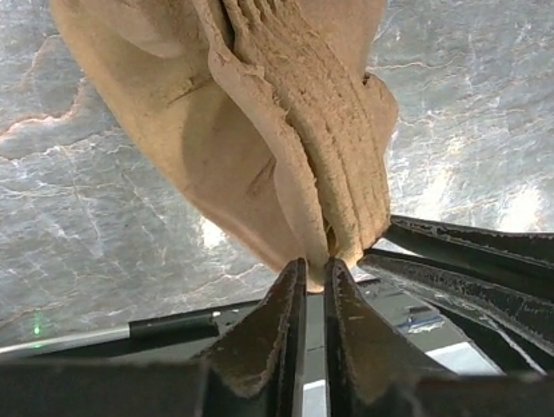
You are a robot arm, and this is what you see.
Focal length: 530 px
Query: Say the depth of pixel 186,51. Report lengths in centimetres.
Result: 13.3
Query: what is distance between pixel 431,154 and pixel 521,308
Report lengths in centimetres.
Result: 16.4
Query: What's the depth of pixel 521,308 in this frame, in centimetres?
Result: 12.8
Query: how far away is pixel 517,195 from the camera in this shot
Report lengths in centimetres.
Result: 33.8
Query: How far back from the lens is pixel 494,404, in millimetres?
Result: 32
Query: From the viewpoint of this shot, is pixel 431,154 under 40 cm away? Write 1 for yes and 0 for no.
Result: 1
